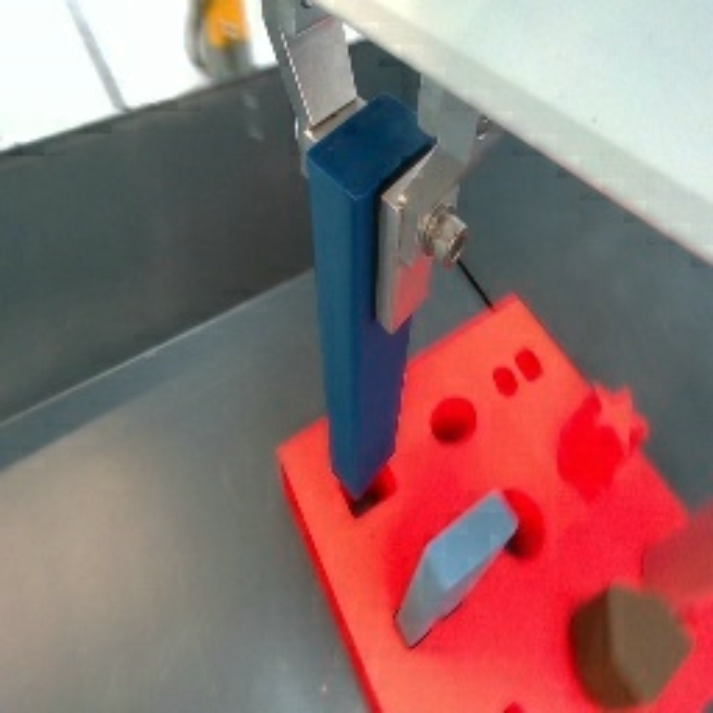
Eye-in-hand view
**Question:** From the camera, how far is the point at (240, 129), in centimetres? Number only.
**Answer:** 35.9

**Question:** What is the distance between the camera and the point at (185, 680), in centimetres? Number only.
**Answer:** 28.5

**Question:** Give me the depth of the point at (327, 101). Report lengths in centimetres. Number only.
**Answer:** 13.3

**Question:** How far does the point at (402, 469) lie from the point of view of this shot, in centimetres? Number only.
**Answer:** 30.4

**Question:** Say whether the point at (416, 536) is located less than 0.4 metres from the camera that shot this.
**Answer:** Yes.

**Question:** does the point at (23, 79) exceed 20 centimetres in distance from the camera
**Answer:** Yes.

